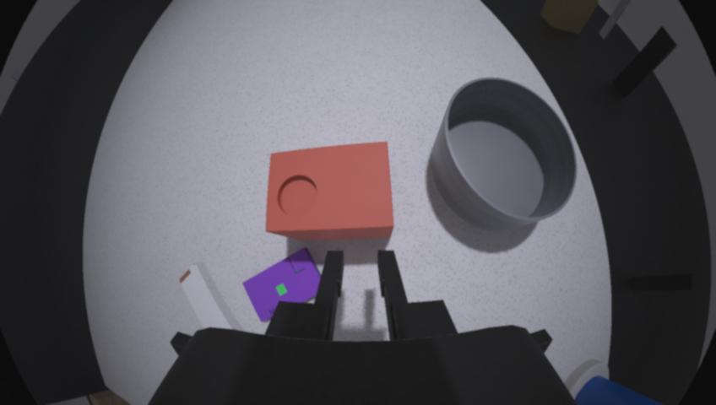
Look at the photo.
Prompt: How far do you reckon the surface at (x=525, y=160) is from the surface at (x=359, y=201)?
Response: 19 centimetres

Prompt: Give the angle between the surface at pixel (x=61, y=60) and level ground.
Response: 90°

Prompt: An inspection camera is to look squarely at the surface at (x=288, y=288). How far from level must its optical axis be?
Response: 90°

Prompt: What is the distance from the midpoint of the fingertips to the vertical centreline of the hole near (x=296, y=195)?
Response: 6 centimetres

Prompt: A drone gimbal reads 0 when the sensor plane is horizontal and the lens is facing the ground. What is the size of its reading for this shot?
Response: 15°

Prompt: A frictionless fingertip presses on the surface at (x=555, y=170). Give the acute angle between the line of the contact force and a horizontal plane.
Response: 0°

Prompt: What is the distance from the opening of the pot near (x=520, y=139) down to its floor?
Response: 5 centimetres

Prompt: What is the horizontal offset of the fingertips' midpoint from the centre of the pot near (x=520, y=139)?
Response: 15 centimetres

